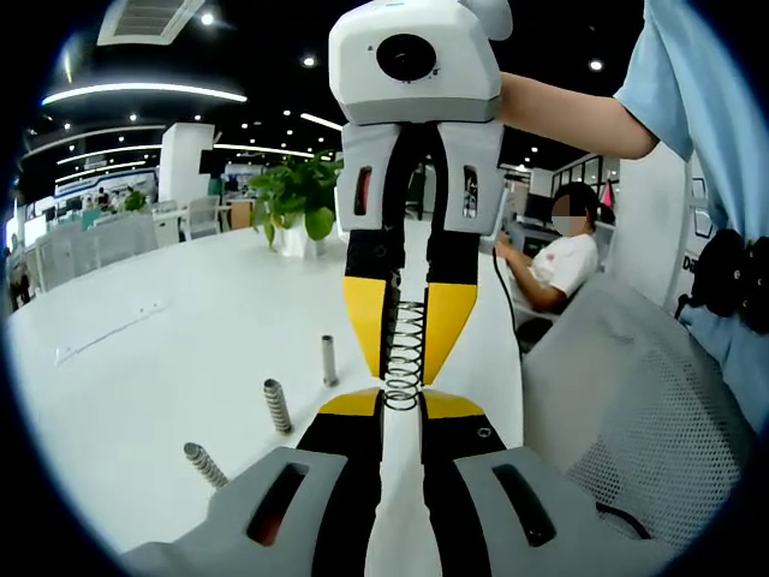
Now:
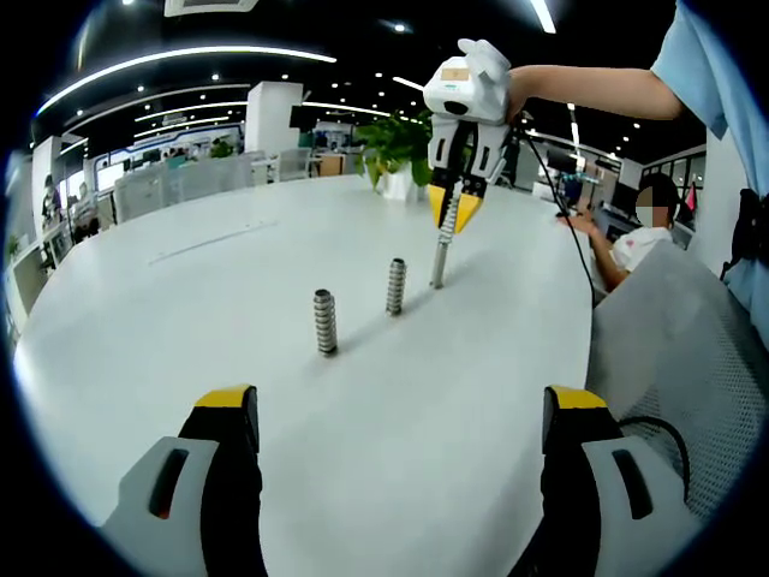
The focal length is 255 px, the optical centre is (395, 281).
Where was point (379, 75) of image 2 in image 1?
[287, 112]
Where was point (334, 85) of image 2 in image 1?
[244, 126]
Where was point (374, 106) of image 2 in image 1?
[283, 145]
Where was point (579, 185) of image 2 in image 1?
hidden
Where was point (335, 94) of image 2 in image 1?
[245, 135]
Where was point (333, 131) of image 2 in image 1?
[244, 174]
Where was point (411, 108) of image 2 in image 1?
[319, 145]
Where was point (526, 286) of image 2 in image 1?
hidden
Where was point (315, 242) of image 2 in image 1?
[205, 330]
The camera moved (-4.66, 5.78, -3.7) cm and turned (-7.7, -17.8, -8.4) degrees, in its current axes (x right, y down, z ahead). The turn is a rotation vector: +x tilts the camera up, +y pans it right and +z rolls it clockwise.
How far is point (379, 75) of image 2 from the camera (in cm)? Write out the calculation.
In image 1: (287, 112)
Lens distortion: too large to triangulate
Depth: about 409.3 cm
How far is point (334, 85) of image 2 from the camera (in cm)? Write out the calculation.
In image 1: (244, 126)
Lens distortion: too large to triangulate
Depth: about 449.0 cm
